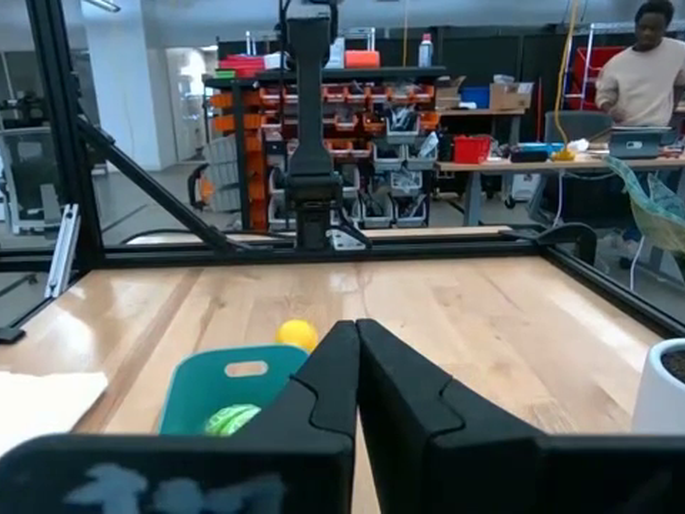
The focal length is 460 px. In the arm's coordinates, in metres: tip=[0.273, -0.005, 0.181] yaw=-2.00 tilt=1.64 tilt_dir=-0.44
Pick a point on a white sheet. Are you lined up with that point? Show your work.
White sheet: pixel (16, 407)
Going straight down, the gripper lands: below the image
Offset right in the image ≈ -0.260 m
Offset up in the image ≈ 0.229 m
Image right, in the arm's axes = (cos(yaw), sin(yaw)) = (cos(-2.00), sin(-2.00)) = (-0.416, -0.909)
Image up, in the arm's axes = (-sin(yaw), cos(yaw)) = (0.909, -0.416)
Move = offset right × image right + offset up × image up = -0.260 × (-0.416, -0.909) + 0.229 × (0.909, -0.416) = (0.316, 0.141) m
Goal = tip + move = (0.273, -0.005) + (0.316, 0.141) = (0.589, 0.136) m
Distance to move = √(0.316² + 0.141²) = 0.346 m
Lined up (within 0.02 m)? 0.346 ≥ 0.02, so no
